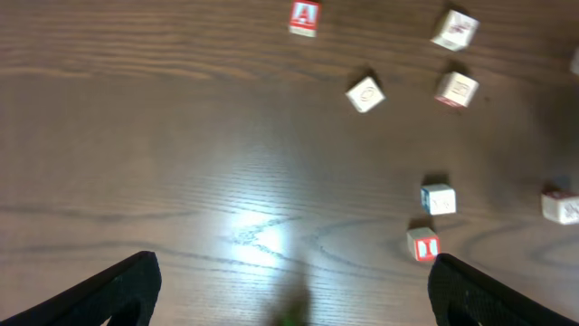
- Determine the left-right offset of the cube from the fingertips.
- right: 15 millimetres
- What's the approach distance from the fingertips to the cube?
- 301 millimetres
- vertical gripper-frame offset to the cube?
- up: 74 millimetres
